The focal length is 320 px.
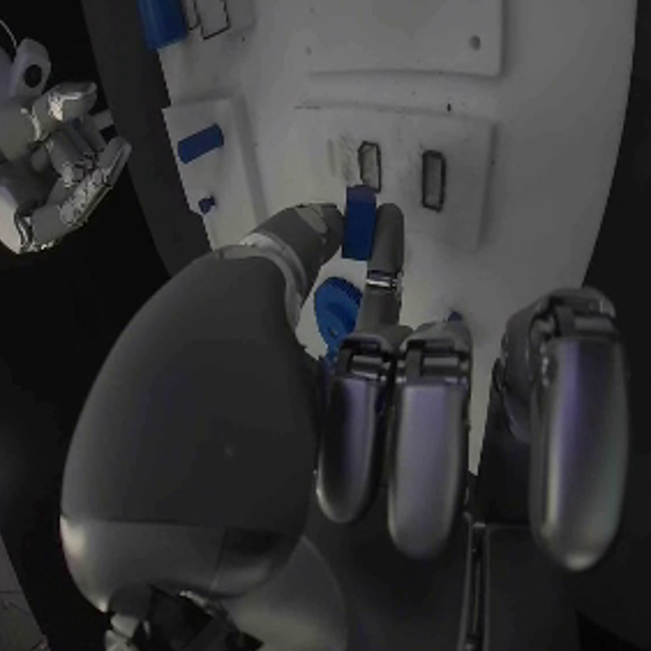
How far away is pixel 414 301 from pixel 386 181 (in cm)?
5.9

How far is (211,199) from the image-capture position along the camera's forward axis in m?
0.26

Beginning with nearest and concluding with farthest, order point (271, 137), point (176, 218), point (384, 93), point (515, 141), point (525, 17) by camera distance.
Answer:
point (525, 17)
point (515, 141)
point (384, 93)
point (271, 137)
point (176, 218)

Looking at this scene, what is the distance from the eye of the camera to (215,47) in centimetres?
18.5

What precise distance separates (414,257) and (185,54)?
0.23 metres

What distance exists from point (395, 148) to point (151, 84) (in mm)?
322

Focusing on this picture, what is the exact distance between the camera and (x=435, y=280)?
6.38 inches

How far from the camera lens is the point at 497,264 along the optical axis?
0.13 meters

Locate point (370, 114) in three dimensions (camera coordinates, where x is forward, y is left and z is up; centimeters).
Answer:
(13.5, -2.2, 7.9)

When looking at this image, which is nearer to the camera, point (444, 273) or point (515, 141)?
point (515, 141)

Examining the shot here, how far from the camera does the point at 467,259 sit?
5.60 inches

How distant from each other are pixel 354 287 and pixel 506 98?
137 millimetres

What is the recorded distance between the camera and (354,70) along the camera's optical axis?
12.9 cm

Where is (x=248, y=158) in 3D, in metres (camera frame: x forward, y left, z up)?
(0.212, 0.056, 0.097)

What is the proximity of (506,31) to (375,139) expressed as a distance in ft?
0.24

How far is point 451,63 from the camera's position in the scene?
9.5cm

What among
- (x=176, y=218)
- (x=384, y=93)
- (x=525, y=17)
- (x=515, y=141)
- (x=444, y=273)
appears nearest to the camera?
(x=525, y=17)

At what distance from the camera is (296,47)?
0.463 feet

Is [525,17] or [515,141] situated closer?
[525,17]

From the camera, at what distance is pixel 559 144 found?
90 millimetres

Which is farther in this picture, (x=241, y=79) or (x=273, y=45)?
(x=241, y=79)

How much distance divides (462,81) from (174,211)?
0.40 m

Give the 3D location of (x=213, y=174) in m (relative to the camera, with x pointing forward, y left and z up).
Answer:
(0.243, 0.094, 0.101)
